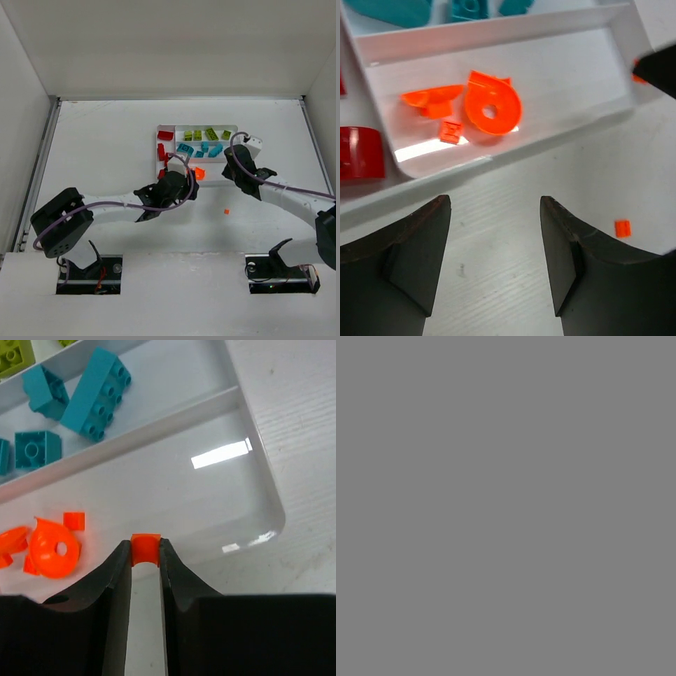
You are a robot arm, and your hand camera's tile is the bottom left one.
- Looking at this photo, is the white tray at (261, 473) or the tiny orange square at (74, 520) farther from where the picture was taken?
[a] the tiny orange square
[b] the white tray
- a
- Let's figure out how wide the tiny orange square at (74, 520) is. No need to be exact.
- 0.02 metres
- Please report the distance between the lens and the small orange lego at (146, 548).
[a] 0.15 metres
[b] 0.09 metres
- a
